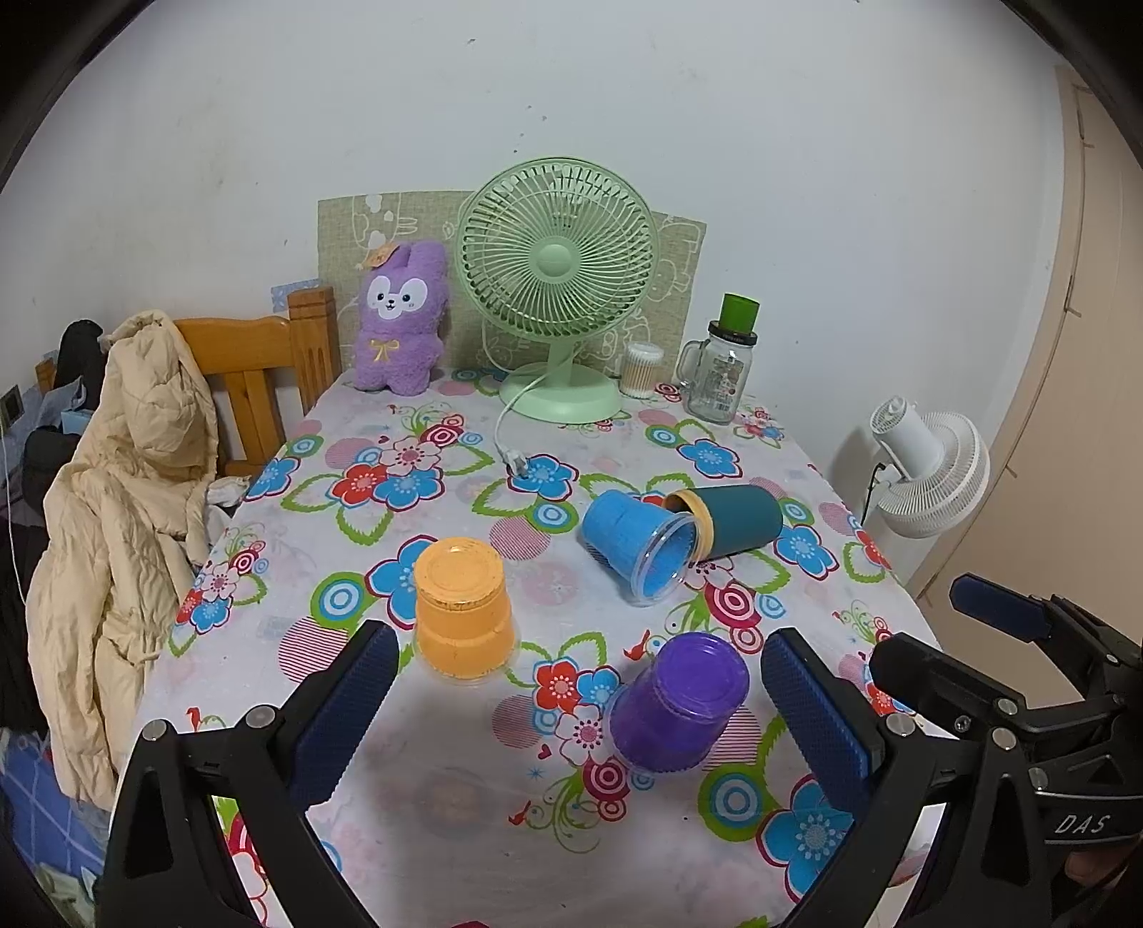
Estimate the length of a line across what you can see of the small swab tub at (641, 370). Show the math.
Actual size ≈ 8.4 cm
Opposite edges: (637, 398), (646, 343)
Size in the image = sqrt((646 - 637)^2 + (398 - 343)^2) = 56 px
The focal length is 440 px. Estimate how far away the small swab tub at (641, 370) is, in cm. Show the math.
Distance = focal length * actual size / size in the image = 440 * 8.4 / 56 = 66.0 cm
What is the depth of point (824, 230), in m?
0.560
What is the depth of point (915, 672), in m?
0.090
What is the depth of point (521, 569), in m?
0.353
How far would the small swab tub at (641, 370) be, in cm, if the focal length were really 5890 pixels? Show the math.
Distance = focal length * actual size / size in the image = 5890 * 8.4 / 56 = 883.5 cm
